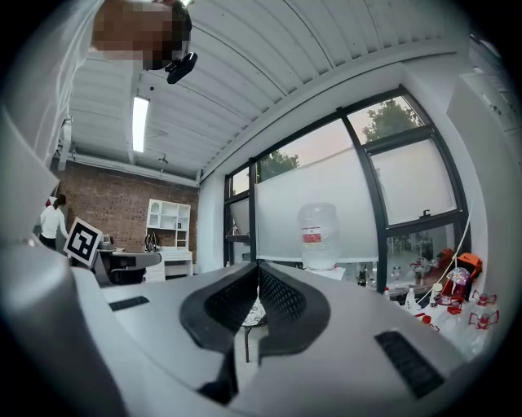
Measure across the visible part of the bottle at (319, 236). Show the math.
Real size ≈ 25.2 cm
Opposite edges: (301, 238), (339, 234)
Size in pixels = √((339 − 301)² + (238 − 234)²) = 38 px
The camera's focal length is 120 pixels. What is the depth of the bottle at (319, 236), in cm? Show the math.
Depth = focal length × real size / size in pixels = 120 × 25.2 / 38 = 79.6 cm
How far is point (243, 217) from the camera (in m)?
2.434
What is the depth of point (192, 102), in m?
1.328
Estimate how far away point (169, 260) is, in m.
2.116
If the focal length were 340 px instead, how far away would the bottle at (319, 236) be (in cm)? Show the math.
Depth = focal length × real size / size in pixels = 340 × 25.2 / 38 = 225.5 cm
